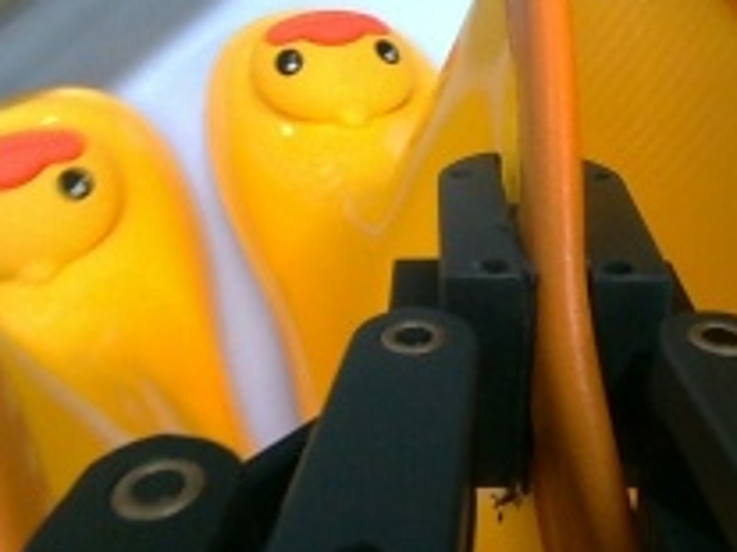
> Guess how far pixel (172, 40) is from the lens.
roughly 274 mm
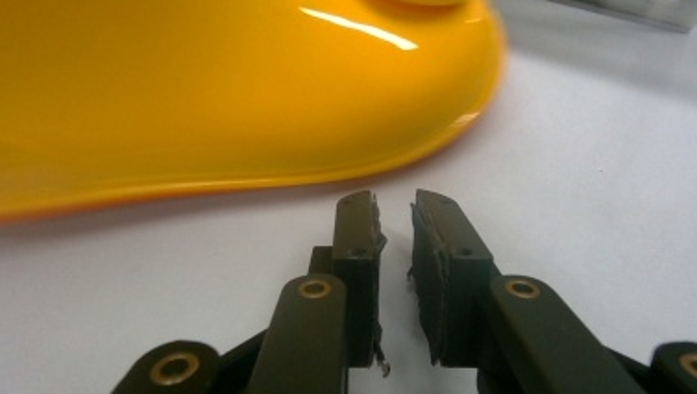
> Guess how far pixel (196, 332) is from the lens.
roughly 111 mm
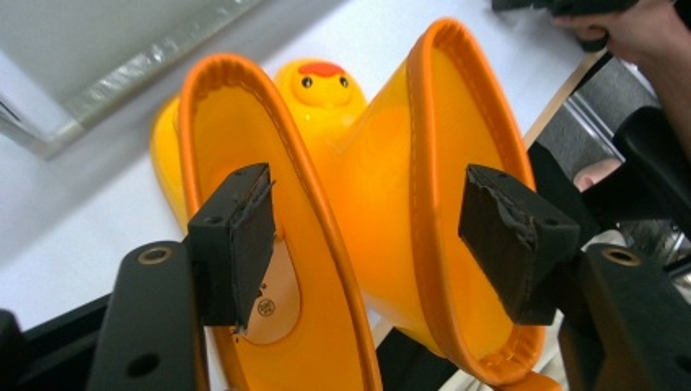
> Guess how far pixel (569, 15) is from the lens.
roughly 349 mm
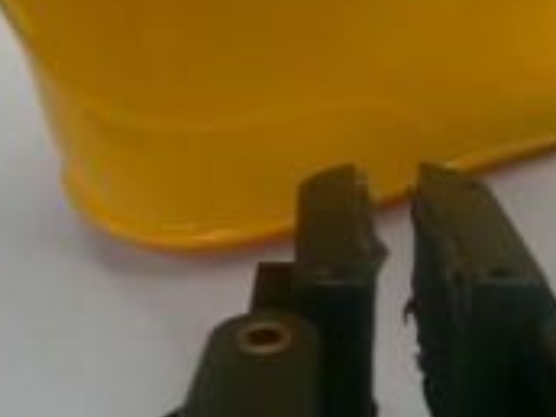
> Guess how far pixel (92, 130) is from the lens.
roughly 140 mm
